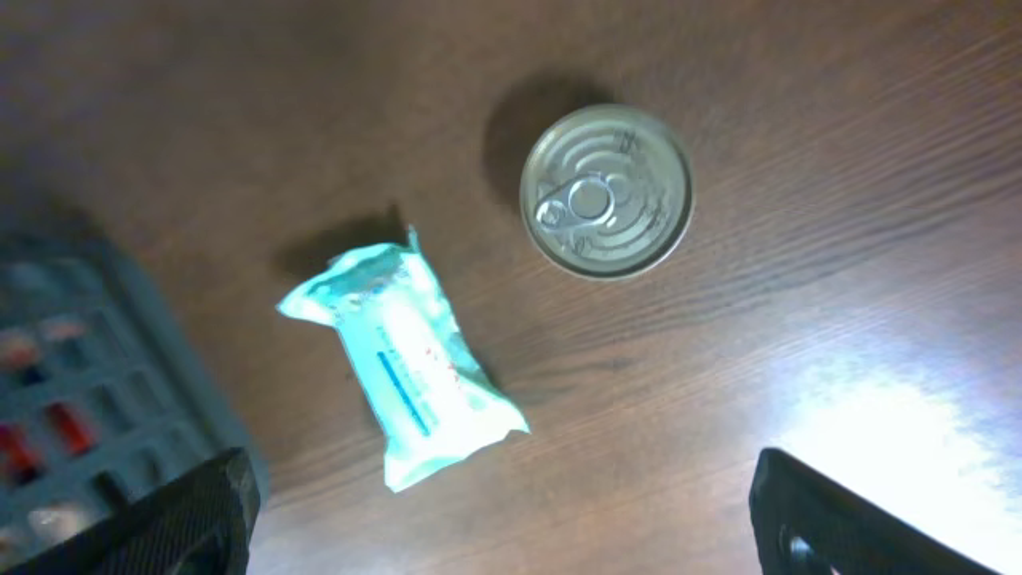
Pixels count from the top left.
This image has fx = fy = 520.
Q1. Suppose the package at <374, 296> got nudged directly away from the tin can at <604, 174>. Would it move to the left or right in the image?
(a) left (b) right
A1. a

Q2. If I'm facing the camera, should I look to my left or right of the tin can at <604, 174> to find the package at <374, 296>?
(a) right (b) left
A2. a

